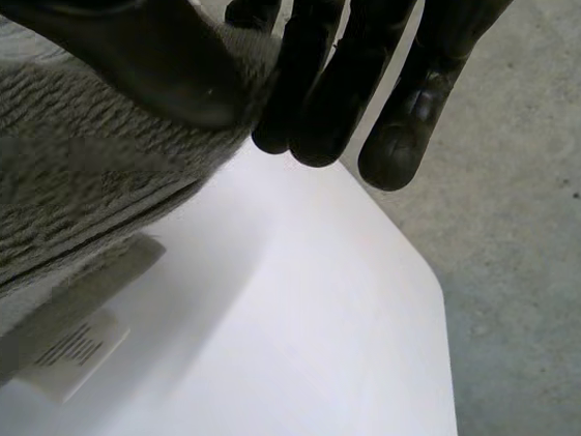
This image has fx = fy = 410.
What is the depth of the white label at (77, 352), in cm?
16.7
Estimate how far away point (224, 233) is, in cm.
29.6
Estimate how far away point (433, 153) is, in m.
0.568
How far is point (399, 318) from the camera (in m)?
0.434
